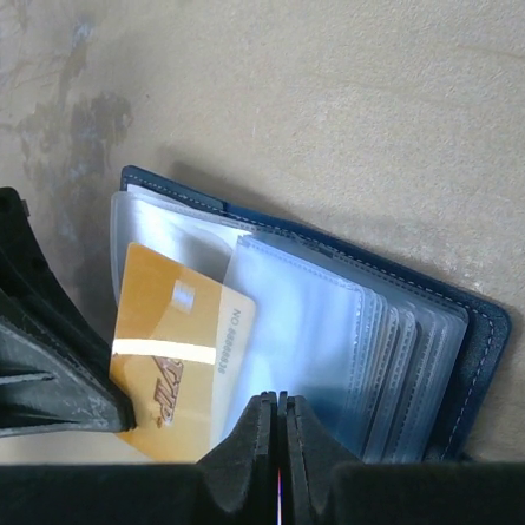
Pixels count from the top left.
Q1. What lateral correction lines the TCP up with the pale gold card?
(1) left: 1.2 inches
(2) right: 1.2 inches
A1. 1

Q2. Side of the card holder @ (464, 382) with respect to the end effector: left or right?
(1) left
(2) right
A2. 2

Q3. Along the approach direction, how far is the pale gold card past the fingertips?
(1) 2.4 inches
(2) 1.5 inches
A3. 2

